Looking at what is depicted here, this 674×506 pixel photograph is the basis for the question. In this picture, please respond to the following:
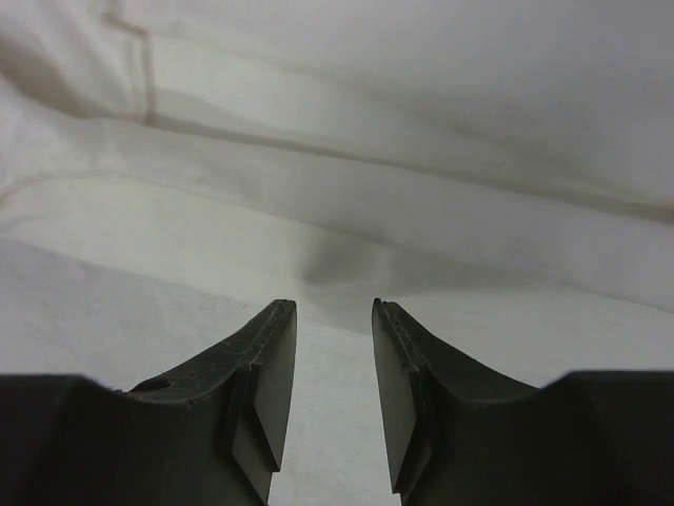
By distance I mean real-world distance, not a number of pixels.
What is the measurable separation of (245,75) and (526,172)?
0.09 metres

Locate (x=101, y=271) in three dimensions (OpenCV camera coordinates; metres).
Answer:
(-0.119, 0.008, 0.201)

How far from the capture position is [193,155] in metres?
0.15

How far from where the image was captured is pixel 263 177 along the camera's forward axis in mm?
147

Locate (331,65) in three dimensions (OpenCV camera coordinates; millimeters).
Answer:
(-4, -52, 114)

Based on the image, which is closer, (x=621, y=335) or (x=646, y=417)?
(x=646, y=417)

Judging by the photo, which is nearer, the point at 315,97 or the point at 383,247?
the point at 315,97

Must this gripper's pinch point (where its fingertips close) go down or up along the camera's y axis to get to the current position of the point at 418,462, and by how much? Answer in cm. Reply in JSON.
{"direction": "down", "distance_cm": 1.8}

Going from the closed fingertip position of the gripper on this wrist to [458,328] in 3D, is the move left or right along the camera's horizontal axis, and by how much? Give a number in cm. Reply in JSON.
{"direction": "right", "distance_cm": 5.1}

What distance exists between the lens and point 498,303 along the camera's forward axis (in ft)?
0.53

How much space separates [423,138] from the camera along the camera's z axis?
12.2 cm

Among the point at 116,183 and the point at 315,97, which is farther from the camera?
the point at 116,183

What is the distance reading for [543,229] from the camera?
0.441 ft

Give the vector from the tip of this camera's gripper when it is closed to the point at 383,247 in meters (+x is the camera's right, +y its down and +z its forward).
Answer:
(0.018, -0.022, 0.006)

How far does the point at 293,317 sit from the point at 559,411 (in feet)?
0.38

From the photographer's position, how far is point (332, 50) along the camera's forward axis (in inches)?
4.37

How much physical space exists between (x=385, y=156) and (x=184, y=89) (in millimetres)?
67

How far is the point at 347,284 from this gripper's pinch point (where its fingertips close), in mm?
25

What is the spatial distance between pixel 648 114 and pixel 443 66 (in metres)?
0.05

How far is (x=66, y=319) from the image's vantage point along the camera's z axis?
240mm

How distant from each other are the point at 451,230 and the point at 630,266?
58mm

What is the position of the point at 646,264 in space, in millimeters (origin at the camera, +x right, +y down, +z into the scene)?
(97, 3, 134)

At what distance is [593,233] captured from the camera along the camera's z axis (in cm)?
13.0

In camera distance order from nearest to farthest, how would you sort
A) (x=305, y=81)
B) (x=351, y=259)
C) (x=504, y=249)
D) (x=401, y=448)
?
(x=401, y=448)
(x=305, y=81)
(x=504, y=249)
(x=351, y=259)

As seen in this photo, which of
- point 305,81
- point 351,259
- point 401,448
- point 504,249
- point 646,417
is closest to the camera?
point 646,417

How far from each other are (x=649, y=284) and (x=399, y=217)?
8.6cm

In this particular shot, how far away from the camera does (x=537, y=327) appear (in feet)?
0.55
